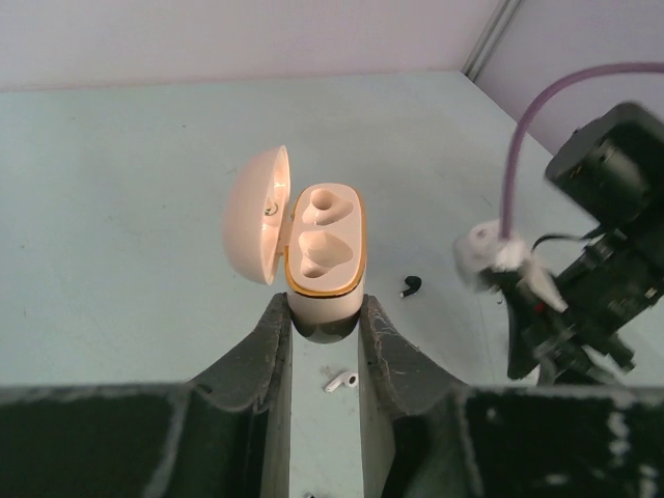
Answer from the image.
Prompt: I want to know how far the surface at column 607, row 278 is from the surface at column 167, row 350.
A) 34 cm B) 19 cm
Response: A)

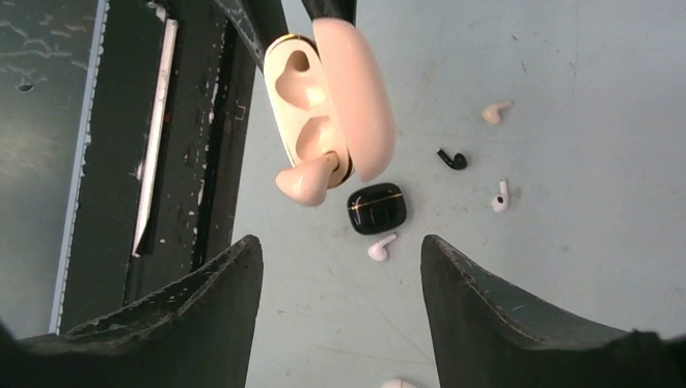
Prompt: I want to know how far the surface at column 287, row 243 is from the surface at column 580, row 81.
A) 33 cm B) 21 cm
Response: A)

